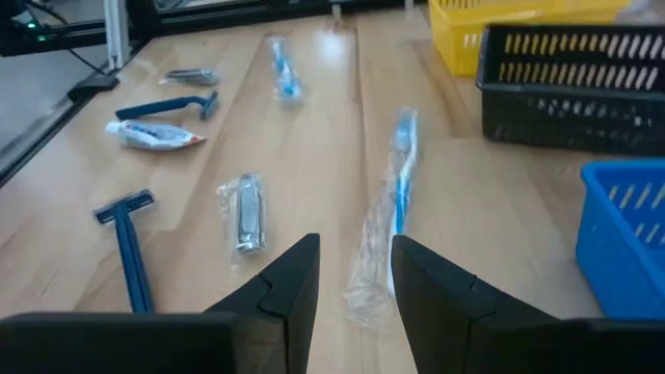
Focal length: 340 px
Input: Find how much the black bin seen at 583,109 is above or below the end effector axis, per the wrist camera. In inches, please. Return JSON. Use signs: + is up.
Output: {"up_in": 1.1}
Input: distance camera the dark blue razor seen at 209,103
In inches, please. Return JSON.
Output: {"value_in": 13.7}
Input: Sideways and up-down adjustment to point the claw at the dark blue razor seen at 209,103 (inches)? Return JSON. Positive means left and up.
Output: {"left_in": 5.3, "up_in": 0.7}
